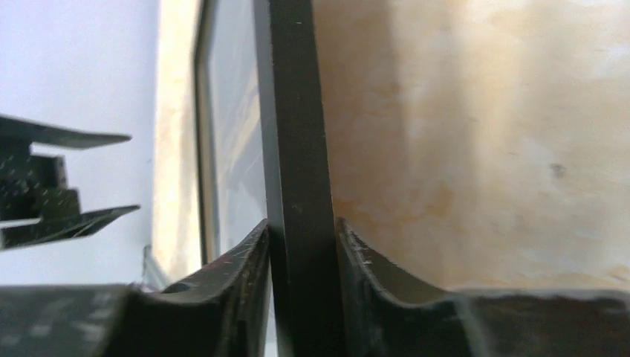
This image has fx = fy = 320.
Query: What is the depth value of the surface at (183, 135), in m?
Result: Looks like 0.541 m.
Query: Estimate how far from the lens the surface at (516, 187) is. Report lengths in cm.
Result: It's about 14.8 cm away.
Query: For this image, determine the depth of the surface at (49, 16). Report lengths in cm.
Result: The depth is 59.7 cm.
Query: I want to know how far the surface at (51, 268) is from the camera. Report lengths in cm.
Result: It's roughly 67.1 cm from the lens.
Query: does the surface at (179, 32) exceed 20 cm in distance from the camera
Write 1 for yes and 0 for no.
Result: 1
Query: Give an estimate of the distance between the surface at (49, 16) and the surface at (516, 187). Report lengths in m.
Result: I'd say 0.806 m.
